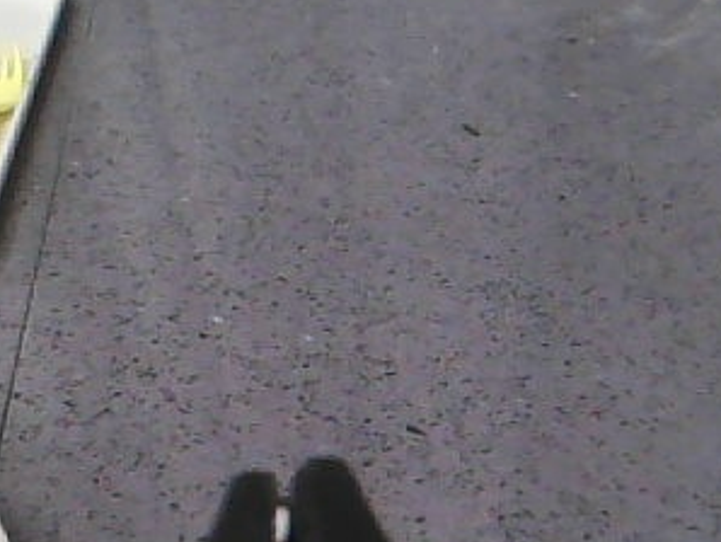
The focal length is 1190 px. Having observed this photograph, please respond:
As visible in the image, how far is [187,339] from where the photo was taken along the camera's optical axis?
391 millimetres

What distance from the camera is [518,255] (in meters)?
0.430

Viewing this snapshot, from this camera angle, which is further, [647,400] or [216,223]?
[216,223]

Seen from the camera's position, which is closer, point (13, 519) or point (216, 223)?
point (13, 519)

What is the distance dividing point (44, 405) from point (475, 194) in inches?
7.29

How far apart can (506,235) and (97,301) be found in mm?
149

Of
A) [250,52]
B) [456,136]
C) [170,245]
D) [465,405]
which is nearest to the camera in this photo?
[465,405]

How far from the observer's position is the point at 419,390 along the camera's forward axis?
374 mm

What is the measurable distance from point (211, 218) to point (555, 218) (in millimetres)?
128

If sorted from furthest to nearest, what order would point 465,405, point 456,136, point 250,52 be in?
point 250,52 → point 456,136 → point 465,405

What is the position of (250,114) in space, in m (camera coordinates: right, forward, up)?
(-0.047, 0.508, 0.067)

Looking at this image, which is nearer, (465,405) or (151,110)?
(465,405)

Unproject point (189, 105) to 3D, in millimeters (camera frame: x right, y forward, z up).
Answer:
(-74, 514, 72)

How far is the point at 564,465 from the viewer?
13.80 inches

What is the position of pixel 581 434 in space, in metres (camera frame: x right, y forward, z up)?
(0.065, 0.360, -0.048)

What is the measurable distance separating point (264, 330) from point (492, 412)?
3.16 inches

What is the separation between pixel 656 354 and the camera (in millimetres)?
389

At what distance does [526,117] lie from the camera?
0.508m

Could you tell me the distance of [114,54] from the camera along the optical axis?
1.805ft

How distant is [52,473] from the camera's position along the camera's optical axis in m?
0.345

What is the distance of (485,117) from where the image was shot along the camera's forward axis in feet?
1.666

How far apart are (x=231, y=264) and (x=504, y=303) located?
0.097m

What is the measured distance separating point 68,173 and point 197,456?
166 mm
